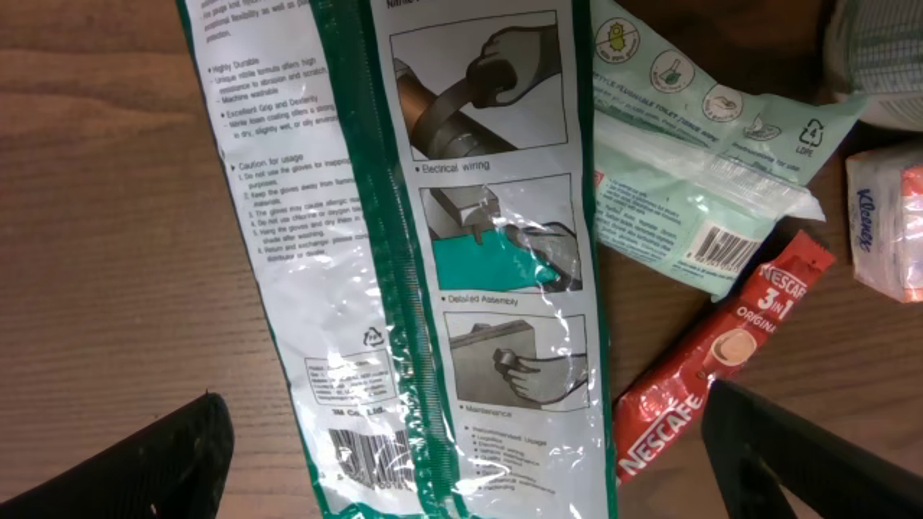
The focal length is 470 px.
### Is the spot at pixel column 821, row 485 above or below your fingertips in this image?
The spot at pixel column 821, row 485 appears below the fingertips in the image.

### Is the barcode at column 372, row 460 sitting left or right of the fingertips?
Hmm, left.

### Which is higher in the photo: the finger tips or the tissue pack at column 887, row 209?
In the photo, the tissue pack at column 887, row 209 appears higher than the finger tips.

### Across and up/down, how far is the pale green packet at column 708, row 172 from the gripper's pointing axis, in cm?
Shift 8.4 cm right and 3.2 cm up.

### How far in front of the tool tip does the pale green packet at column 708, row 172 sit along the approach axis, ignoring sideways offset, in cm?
8.3 cm forward.

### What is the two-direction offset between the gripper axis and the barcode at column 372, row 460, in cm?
Shift 3.7 cm left and 9.3 cm down.

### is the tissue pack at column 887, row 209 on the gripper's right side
yes

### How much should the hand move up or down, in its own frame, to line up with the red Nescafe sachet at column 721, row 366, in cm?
You'd move 4.9 cm down.

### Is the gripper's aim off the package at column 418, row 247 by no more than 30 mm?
yes

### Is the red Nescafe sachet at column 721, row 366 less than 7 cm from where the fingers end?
no

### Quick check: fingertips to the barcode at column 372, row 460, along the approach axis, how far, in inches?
Something like 3.0 in.

